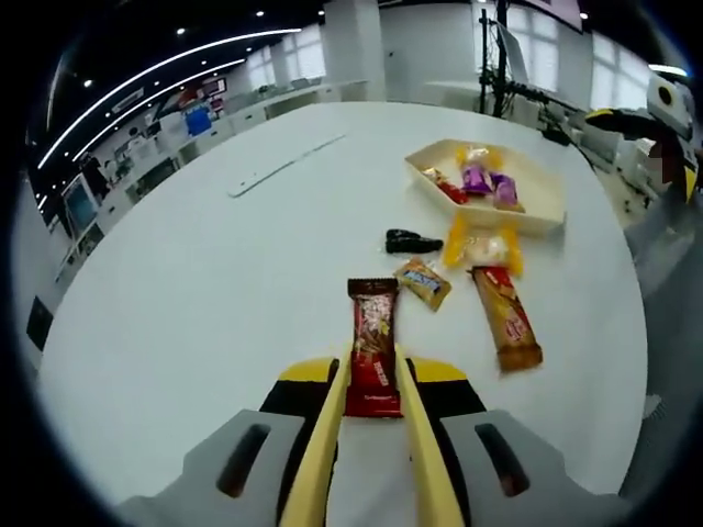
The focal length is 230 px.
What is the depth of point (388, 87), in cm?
378.8
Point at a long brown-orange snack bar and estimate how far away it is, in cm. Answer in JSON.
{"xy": [505, 318], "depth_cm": 13.5}
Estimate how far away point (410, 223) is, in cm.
23.1
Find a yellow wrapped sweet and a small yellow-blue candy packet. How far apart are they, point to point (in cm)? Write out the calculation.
Yellow wrapped sweet: pixel (479, 249), depth ~ 17.3 cm
Small yellow-blue candy packet: pixel (423, 281), depth ~ 16.9 cm
Offset across the image ~ 5.4 cm
Depth offset = 17.3 - 16.9 = 0.4 cm
Total distance = sqrt(offset across the image**2 + depth offset**2) = sqrt(5.4**2 + 0.4**2) = 5.4 cm
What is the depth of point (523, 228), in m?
0.192
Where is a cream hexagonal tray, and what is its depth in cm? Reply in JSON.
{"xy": [527, 216], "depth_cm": 17.4}
